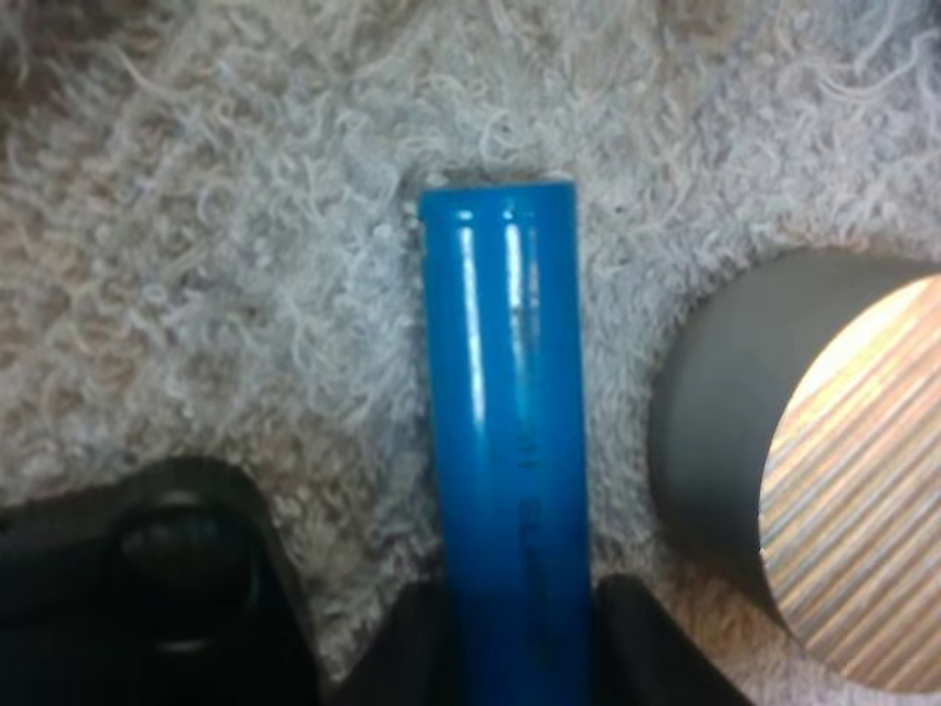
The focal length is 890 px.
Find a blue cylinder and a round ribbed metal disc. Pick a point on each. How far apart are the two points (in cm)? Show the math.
Blue cylinder: pixel (502, 258), depth ~ 7.9 cm
Round ribbed metal disc: pixel (850, 486), depth ~ 9.2 cm
Offset in the image plane ~ 4.2 cm
Depth offset = 9.2 - 7.9 = 1.3 cm
Distance = sqrt(offset in the image plane**2 + depth offset**2) = sqrt(4.2**2 + 1.3**2) = 4.4 cm
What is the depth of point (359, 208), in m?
0.097
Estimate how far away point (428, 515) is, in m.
0.106
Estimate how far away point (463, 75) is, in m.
0.097
